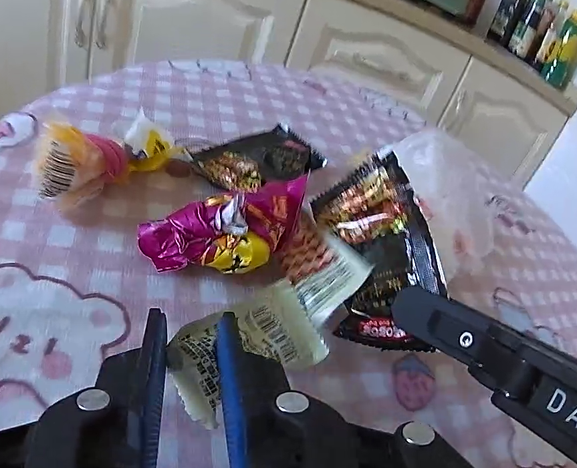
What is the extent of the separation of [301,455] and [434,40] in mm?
913

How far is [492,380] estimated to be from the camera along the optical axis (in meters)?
0.12

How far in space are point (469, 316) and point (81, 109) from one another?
25.9cm

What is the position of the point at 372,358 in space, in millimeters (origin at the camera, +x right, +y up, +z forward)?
(43, -59, 193)

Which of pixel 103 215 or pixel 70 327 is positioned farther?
pixel 103 215

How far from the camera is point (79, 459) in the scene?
0.06 m

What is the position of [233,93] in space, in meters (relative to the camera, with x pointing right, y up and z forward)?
(-0.042, 0.117, 0.328)

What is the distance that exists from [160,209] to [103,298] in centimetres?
6.5

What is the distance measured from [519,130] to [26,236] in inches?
44.95

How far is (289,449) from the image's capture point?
2.89 inches

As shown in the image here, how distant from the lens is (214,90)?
12.71 inches

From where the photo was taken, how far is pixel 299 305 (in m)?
0.17

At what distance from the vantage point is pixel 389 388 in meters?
0.18

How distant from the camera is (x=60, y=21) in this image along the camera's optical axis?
0.67 metres

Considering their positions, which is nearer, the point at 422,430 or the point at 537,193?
the point at 422,430

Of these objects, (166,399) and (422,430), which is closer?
(422,430)

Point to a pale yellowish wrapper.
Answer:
(257, 344)

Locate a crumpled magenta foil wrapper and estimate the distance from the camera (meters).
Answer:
[224,234], 0.175 meters

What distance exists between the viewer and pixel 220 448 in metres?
0.14
